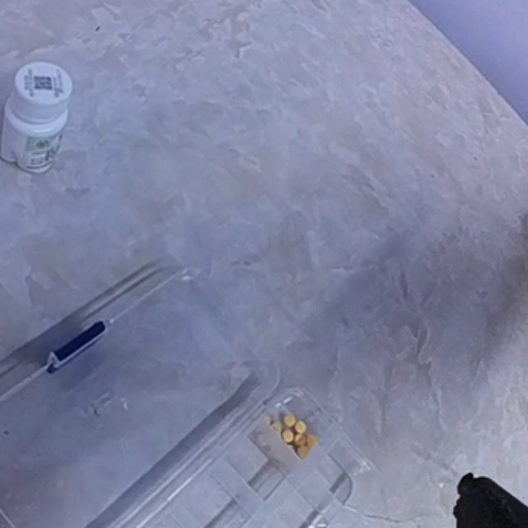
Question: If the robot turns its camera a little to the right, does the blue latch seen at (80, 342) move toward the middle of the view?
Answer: no

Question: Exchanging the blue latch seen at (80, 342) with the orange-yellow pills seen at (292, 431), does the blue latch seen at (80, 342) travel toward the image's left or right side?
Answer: right

